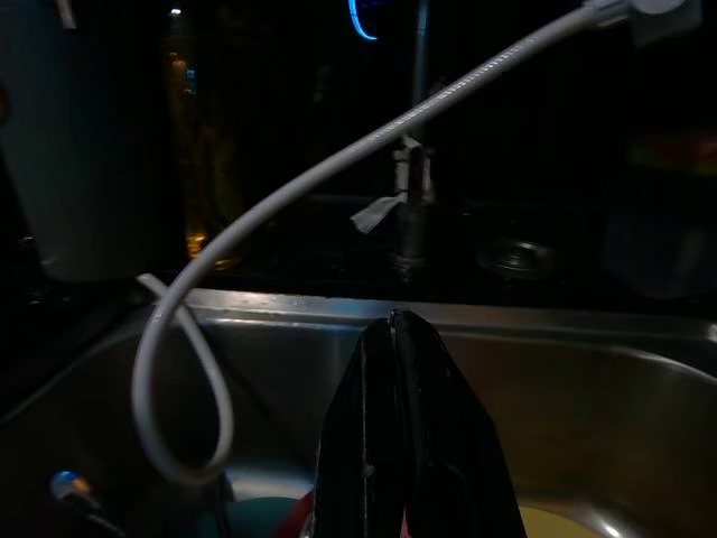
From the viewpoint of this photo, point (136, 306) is 420mm away.
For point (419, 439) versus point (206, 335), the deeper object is point (206, 335).
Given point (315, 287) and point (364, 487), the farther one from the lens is point (315, 287).
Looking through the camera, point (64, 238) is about 383mm away.
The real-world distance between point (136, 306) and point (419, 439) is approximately 411mm.
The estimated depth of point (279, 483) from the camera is 447mm.
